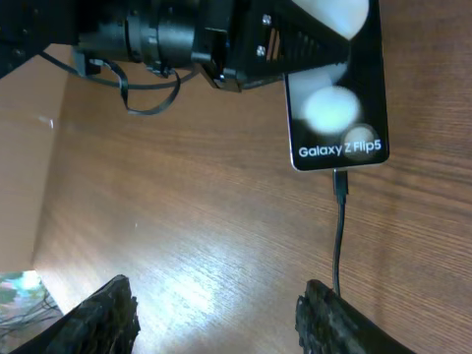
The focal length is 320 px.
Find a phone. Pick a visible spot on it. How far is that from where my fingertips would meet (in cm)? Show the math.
Where the fingertips would meet: at (218, 293), depth ≈ 9.5 cm
Phone: at (334, 92), depth ≈ 23.5 cm
Ahead = object depth - fingertip depth = 23.5 - 9.5 = 14.0 cm
Right of the fingertips ≈ 8.5 cm
Down from the fingertips ≈ -9.6 cm
Distance = sqrt(ahead^2 + right^2 + down^2) = sqrt(14.0^2 + 8.5^2 + (-9.6)^2) = 19.0 cm
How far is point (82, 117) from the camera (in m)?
0.716
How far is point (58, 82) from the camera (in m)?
0.803
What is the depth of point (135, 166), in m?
0.522
